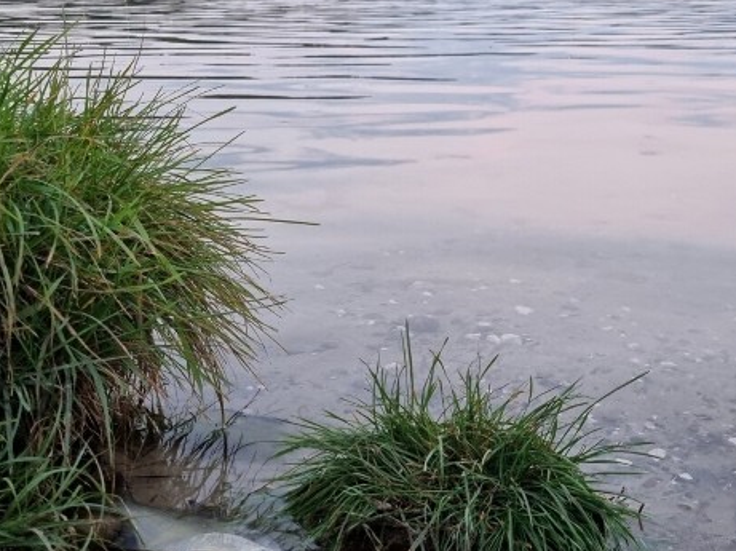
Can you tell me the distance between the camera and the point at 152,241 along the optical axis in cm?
380

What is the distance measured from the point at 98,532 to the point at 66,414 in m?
0.38

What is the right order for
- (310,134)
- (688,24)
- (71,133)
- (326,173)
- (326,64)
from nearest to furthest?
(71,133), (326,173), (310,134), (326,64), (688,24)

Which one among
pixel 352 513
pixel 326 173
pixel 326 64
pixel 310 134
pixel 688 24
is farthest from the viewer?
pixel 688 24

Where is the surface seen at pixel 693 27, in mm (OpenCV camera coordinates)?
(8416, -6404, 27002)

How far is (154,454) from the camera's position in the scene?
4104mm

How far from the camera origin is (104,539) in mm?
3331

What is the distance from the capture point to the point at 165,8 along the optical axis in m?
34.6

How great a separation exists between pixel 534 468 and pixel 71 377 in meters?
1.52

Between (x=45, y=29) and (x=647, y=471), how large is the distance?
20262 millimetres

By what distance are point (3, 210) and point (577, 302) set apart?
10.7 feet

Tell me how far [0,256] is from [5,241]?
166mm

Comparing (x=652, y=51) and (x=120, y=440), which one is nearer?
(x=120, y=440)

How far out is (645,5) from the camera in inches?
1593

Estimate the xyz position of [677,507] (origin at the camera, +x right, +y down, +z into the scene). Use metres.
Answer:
(1.07, 0.80, 3.56)

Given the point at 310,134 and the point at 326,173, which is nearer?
the point at 326,173

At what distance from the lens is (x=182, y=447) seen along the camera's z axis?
4170 mm

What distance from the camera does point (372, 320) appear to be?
5.55 m

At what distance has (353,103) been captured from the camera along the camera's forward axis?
13.8 m

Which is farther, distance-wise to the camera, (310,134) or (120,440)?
(310,134)

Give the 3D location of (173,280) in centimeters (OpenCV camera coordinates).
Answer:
(-67, 2, 374)

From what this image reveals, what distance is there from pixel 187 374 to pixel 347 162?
586cm

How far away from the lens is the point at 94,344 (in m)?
3.60
